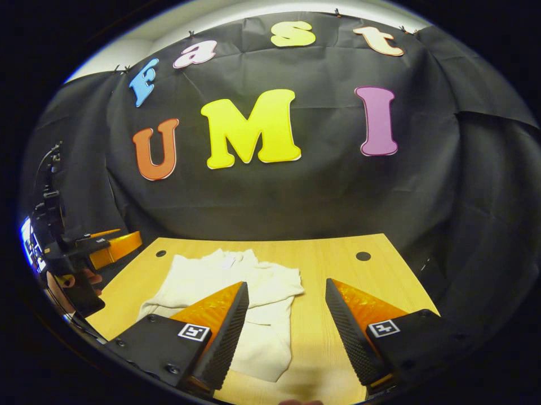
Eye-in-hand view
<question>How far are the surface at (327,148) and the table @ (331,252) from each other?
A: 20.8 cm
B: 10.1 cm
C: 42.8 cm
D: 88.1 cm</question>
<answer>C</answer>
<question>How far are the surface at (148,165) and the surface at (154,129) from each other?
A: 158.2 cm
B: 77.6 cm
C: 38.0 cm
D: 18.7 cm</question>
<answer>D</answer>
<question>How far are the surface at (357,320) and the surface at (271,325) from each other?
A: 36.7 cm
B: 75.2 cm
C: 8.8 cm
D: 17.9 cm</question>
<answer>A</answer>
